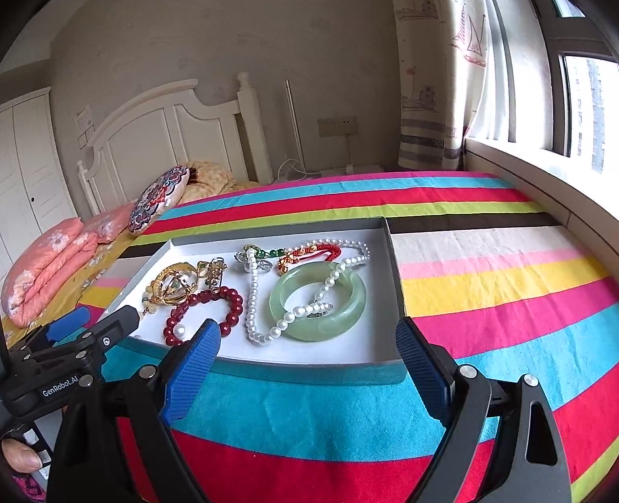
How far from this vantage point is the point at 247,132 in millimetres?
1030

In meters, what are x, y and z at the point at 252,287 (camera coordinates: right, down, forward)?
(-0.053, 0.034, 0.223)

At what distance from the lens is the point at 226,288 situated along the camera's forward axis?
0.753 ft

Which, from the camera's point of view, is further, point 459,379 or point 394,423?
point 394,423

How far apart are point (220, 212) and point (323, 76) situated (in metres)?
0.86

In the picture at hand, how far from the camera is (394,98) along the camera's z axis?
90.8 cm

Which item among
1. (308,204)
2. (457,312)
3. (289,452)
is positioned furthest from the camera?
(308,204)

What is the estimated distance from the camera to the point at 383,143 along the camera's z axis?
1033 mm

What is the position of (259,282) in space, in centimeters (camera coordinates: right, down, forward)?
(-5.1, 3.1, 24.3)

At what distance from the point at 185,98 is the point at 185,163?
14.00 inches

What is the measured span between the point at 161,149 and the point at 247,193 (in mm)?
1009

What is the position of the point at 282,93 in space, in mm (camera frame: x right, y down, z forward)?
(-125, -728, 953)

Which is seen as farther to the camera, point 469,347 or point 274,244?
point 274,244

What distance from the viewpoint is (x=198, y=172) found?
40.98 inches

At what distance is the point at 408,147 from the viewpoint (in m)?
0.76

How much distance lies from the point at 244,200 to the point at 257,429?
0.44 meters

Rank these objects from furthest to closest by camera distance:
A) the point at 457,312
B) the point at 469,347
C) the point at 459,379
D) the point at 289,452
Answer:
the point at 457,312, the point at 469,347, the point at 289,452, the point at 459,379

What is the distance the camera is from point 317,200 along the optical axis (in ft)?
1.35

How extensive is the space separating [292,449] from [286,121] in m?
1.17

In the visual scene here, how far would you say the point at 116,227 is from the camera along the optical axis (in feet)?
3.42

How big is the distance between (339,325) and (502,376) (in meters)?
0.13

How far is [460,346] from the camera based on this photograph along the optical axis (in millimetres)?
143

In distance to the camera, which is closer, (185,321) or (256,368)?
(256,368)
